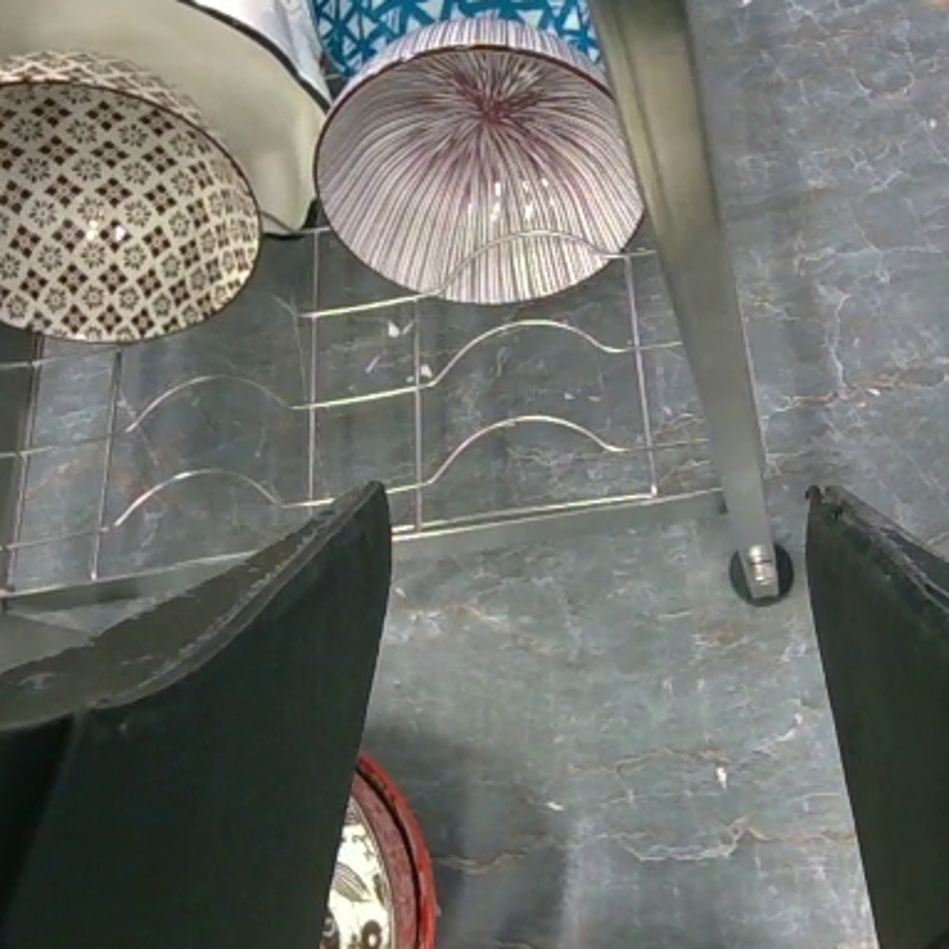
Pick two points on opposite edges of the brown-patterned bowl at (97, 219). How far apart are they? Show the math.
True size ≈ 10.0 cm
Opposite edges: (91, 55), (91, 340)
Size in pixels = 340 − 55 = 285 px
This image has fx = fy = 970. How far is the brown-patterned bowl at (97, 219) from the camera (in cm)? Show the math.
Depth = focal length × true size / size in pixels = 970 × 10.0 / 285 = 34.0 cm
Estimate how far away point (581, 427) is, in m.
0.386
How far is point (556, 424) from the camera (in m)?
0.388
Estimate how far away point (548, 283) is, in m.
0.376
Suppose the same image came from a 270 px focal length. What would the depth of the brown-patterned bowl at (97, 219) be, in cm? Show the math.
Depth = focal length × true size / size in pixels = 270 × 10.0 / 285 = 9.5 cm
